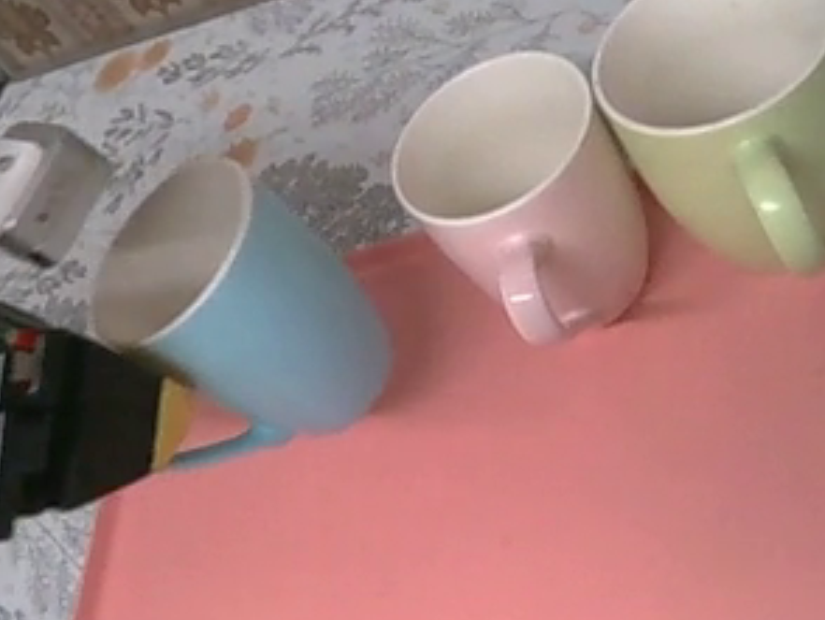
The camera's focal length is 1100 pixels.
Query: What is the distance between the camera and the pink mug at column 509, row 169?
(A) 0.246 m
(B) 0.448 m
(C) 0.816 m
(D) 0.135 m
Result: B
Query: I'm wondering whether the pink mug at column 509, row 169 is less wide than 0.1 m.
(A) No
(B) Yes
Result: B
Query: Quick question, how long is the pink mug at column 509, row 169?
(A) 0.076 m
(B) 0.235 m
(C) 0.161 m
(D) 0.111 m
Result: D
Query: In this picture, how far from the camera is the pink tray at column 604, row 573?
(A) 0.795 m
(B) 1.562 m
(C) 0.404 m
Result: C
